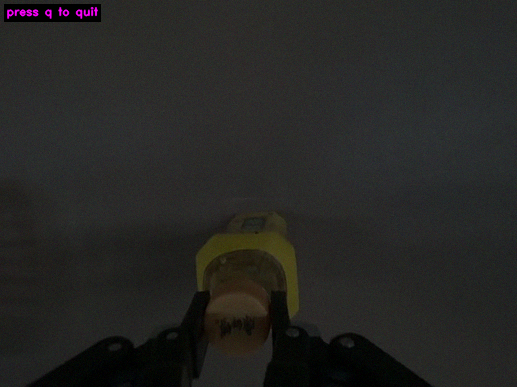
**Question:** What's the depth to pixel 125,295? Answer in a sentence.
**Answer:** The camera is 0.362 meters from pixel 125,295.

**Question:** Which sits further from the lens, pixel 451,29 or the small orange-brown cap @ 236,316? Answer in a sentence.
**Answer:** I'd go with pixel 451,29.

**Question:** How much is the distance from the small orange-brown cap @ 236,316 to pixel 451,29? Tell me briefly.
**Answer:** Looks like 0.376 meters.

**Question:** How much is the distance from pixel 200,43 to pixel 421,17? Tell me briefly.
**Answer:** Roughly 0.243 meters.

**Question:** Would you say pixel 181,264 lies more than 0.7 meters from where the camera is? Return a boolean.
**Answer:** False

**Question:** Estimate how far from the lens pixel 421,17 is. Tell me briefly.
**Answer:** 0.337 meters or so.

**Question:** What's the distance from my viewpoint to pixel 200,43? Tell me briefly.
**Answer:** About 0.351 meters from the camera.

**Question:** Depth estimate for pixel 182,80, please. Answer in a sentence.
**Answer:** I'd say 0.352 meters.

